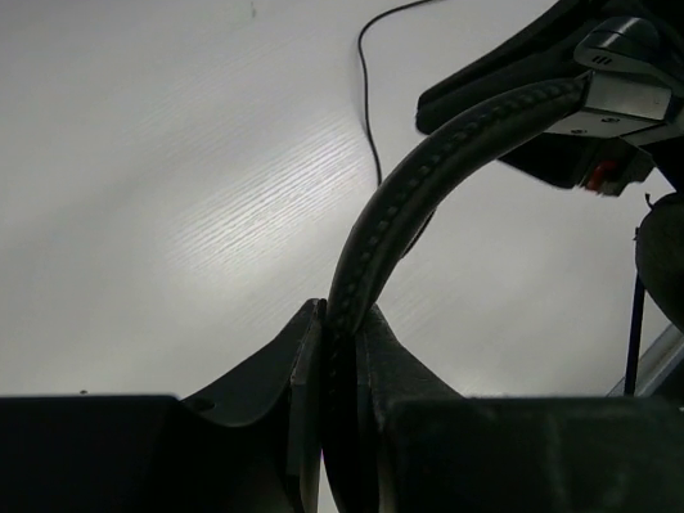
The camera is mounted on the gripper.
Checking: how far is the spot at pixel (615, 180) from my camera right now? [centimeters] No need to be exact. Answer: 22cm
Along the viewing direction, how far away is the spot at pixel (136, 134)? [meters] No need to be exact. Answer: 0.44m
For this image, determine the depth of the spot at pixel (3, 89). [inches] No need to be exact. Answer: 17in
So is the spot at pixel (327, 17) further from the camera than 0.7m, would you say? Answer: Nope
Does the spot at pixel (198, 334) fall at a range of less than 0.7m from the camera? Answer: Yep
